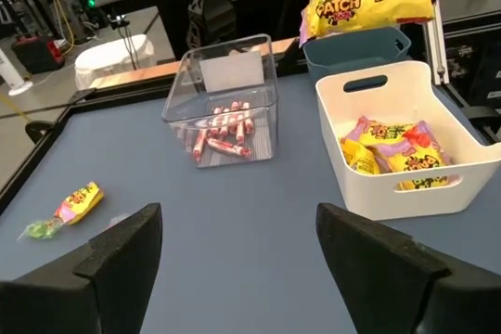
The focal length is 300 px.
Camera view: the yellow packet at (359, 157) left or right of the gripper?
For the yellow packet at (359, 157), it's right.
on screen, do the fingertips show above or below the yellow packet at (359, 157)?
In the picture, the fingertips are below the yellow packet at (359, 157).
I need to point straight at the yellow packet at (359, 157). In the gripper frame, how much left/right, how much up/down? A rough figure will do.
Move the gripper 16 centimetres right and 5 centimetres down.
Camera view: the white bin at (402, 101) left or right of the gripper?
For the white bin at (402, 101), it's right.
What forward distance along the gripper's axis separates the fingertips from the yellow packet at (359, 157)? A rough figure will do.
Something like 23 centimetres.
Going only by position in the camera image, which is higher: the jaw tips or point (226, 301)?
The jaw tips are higher in the camera image.
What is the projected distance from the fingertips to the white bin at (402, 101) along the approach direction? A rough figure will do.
32 centimetres along the approach axis.
